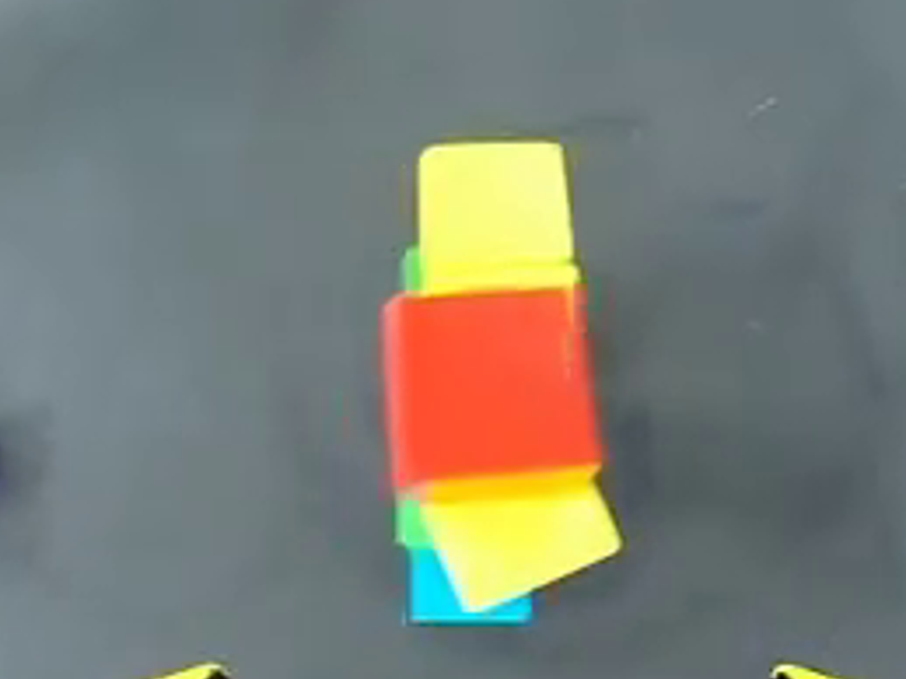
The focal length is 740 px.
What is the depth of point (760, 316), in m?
0.239
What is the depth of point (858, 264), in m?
0.245
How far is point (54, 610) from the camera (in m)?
0.211
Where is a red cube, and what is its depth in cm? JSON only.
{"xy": [494, 386], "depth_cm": 11.0}
